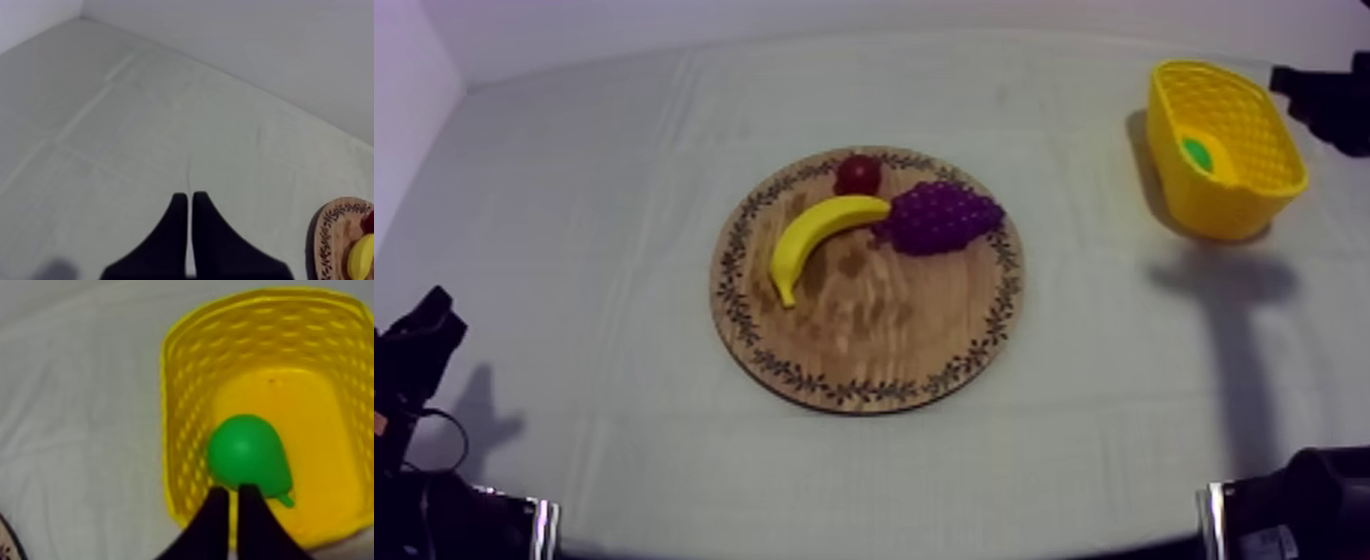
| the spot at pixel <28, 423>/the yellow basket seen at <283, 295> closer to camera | the yellow basket seen at <283, 295> |
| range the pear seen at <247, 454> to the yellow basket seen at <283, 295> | 14.4 cm |
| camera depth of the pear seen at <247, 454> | 31.6 cm |
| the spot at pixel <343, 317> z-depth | 33.9 cm |
